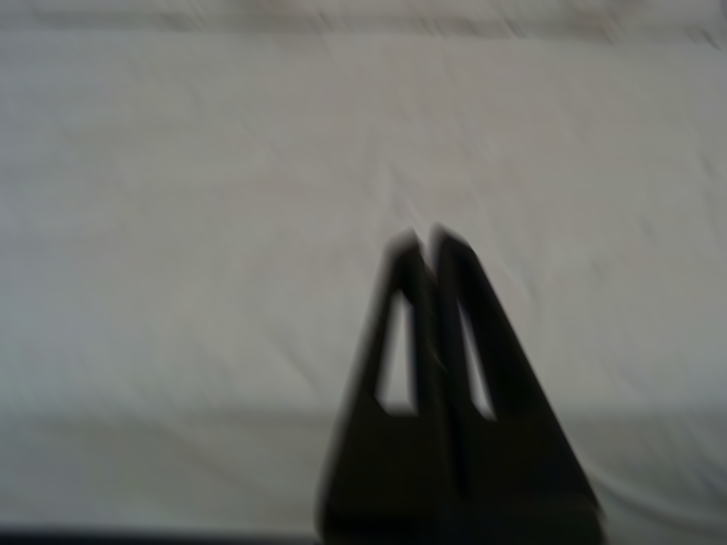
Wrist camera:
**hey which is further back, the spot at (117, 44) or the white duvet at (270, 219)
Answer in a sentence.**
The spot at (117, 44) is further.

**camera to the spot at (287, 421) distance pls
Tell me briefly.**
Looks like 439 mm.

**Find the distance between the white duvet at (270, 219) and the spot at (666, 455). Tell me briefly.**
Best guess: 460 mm.

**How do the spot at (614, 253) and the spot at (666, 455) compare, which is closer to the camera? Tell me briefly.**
The spot at (666, 455), I think.

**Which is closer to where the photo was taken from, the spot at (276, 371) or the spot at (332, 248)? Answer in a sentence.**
The spot at (276, 371) sits closer.

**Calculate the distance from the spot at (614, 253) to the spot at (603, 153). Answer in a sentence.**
My estimate is 242 mm.

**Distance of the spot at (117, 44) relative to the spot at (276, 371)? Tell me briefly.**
Roughly 834 mm.

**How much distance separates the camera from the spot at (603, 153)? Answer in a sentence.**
It's 730 mm away.

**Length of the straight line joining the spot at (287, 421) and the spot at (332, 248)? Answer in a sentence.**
They're about 188 mm apart.

